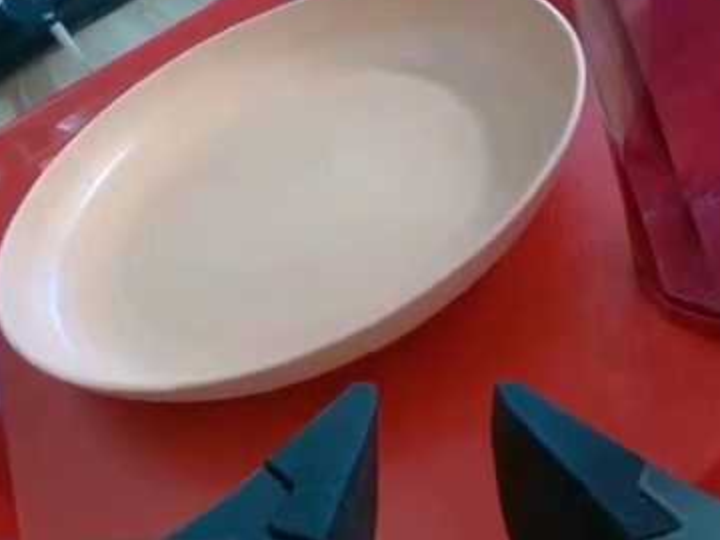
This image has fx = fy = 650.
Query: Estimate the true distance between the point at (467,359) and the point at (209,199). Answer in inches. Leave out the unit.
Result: 6.4
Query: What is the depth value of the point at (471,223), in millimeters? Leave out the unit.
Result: 237
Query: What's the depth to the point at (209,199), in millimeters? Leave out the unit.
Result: 312
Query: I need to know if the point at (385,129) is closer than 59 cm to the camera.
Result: Yes
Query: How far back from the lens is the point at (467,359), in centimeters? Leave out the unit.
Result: 20.6
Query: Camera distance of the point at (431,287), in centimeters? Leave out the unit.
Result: 17.9
